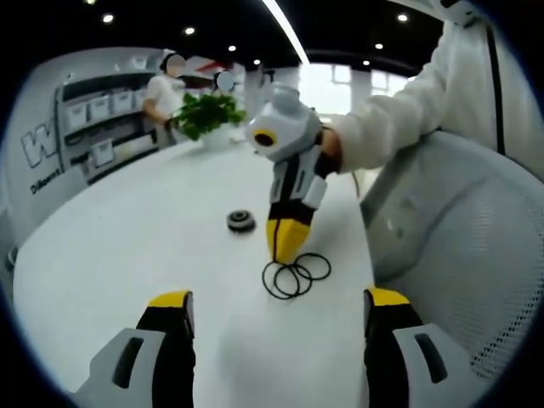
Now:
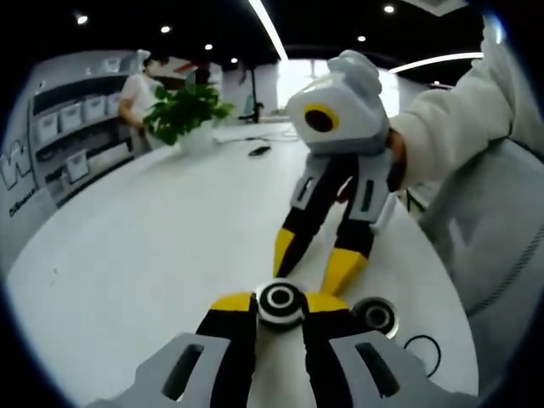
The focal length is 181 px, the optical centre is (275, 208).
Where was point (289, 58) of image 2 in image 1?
[310, 62]
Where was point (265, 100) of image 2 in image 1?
hidden
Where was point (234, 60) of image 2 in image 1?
[256, 62]
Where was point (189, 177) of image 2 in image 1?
[208, 166]
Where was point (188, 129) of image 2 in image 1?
[209, 129]
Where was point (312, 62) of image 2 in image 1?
[333, 67]
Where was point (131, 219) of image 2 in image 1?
[164, 189]
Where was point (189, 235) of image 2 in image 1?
[203, 196]
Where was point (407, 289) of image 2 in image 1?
[322, 232]
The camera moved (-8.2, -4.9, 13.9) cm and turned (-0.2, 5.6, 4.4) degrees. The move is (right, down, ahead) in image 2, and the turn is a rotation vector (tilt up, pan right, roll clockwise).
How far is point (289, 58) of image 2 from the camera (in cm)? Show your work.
In image 1: (310, 62)
Lens distortion: too large to triangulate
Depth by eye ~ 350.5 cm
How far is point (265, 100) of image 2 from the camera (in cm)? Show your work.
In image 1: hidden, so can't triangulate
Depth by eye ~ 407.9 cm
